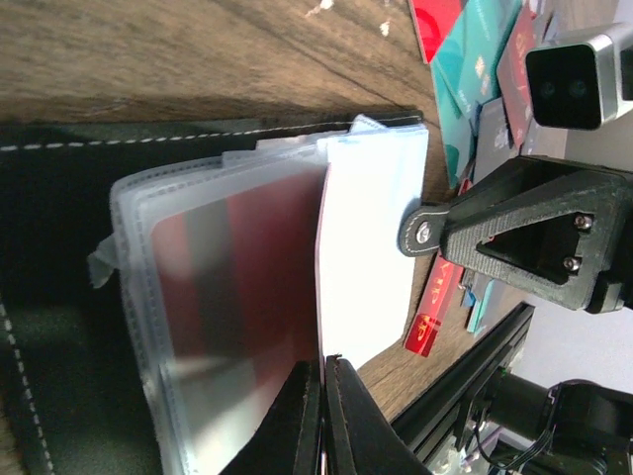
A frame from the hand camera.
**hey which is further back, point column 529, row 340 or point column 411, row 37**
Point column 529, row 340.

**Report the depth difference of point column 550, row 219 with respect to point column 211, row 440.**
Approx. 0.095 m.

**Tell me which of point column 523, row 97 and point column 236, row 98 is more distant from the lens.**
Point column 523, row 97.

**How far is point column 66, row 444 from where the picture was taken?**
Approx. 0.078 m.

